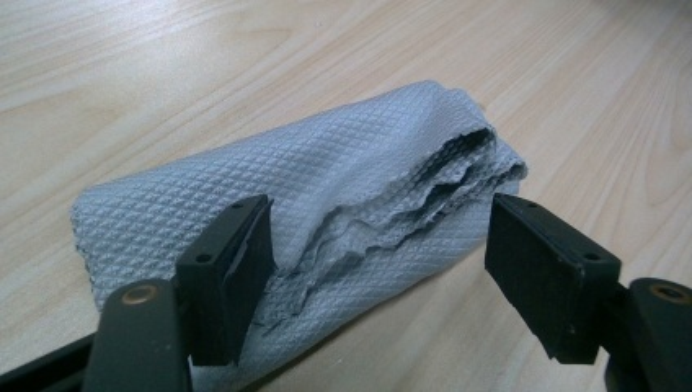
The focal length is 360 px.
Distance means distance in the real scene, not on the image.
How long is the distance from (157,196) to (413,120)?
86mm

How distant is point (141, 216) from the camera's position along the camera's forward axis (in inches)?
3.85

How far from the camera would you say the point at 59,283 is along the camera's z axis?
0.330 ft

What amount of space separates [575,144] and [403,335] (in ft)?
0.39

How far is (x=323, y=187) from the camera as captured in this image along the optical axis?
11.6 centimetres

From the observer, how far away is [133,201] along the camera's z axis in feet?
0.32

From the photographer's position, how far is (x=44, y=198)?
0.11 metres

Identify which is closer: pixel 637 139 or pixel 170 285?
pixel 170 285

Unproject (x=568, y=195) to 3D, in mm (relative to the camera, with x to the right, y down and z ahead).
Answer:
(92, 0, 146)

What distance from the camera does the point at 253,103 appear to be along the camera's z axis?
141 millimetres

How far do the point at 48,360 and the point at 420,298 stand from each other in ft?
0.31

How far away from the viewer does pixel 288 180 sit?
11.2 centimetres

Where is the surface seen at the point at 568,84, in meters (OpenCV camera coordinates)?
(0.113, -0.057, 0.179)

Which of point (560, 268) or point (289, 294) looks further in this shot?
point (289, 294)

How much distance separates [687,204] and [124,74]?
24.2 centimetres

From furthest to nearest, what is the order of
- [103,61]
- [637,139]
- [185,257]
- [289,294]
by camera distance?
[637,139] → [103,61] → [289,294] → [185,257]

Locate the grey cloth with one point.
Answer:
(327, 203)

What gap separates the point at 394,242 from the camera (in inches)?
4.29
